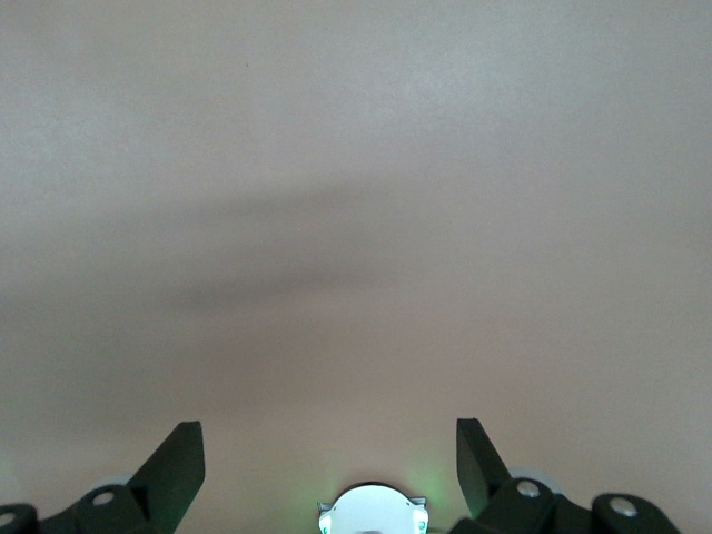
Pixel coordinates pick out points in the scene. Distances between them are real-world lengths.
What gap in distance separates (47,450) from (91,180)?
1.620 feet

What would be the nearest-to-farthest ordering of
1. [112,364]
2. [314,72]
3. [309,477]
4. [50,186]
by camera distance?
[314,72] < [50,186] < [112,364] < [309,477]

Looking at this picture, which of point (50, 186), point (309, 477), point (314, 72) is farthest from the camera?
point (309, 477)

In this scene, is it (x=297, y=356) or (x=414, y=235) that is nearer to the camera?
(x=414, y=235)

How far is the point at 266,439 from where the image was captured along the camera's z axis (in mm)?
719

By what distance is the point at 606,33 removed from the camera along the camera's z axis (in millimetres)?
514

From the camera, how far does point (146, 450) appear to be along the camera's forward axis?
73.4 cm

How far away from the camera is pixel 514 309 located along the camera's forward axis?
0.629m

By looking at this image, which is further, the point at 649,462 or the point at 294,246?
the point at 649,462

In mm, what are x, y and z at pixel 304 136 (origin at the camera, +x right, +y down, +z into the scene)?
(-72, -174, 564)

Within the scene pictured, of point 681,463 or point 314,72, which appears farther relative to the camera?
point 681,463

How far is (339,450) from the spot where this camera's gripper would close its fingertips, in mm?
607

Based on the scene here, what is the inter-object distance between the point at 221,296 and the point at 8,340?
362mm

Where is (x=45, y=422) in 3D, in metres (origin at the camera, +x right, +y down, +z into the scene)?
(-0.533, 0.261, 0.724)

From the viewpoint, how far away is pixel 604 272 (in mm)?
607

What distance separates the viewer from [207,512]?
2.548 ft

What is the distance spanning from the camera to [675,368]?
0.650 metres

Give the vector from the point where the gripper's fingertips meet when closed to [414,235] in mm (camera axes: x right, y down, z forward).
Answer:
(88, -106, 437)

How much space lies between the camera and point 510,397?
676mm

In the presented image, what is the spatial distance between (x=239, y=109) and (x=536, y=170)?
15.64 inches

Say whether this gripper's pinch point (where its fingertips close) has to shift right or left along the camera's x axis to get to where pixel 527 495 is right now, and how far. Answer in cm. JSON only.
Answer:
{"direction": "right", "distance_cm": 5.1}

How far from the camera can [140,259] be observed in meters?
0.626

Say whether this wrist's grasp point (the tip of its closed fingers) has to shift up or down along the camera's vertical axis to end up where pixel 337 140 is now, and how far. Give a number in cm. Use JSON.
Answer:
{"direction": "up", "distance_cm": 22.8}

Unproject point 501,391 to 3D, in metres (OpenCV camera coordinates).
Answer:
(0.223, 0.192, 0.673)

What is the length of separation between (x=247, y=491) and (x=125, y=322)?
1.199 ft

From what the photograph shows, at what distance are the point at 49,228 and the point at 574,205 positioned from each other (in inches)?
29.14

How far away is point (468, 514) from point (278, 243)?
0.582 metres
